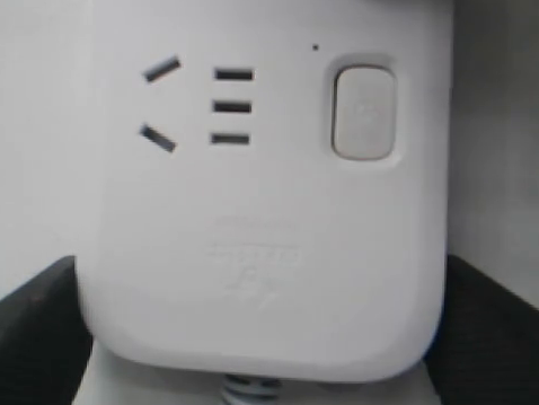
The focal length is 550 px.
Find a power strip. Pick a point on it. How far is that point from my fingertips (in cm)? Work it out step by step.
Where the fingertips would meet: at (263, 319), depth ≈ 12.0 cm
Power strip: at (274, 58), depth ≈ 10.6 cm
Forward = object depth - fingertip depth = 10.6 - 12.0 = -1.4 cm
Right of the fingertips ≈ 0.2 cm
Down from the fingertips ≈ -5.3 cm
Straight-line distance = √(forward² + right² + down²) = √((-1.4)² + 0.2² + (-5.3)²) = 5.5 cm
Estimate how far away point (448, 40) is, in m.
0.104
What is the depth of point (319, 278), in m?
0.100
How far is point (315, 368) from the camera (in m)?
0.100
